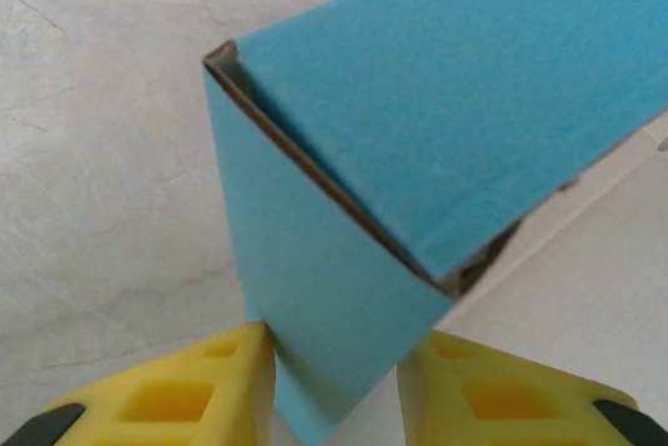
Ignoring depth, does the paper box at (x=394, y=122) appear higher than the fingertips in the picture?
Yes.
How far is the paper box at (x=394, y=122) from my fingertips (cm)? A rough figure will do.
Roughly 6 cm.
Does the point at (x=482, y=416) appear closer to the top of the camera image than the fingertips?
No.
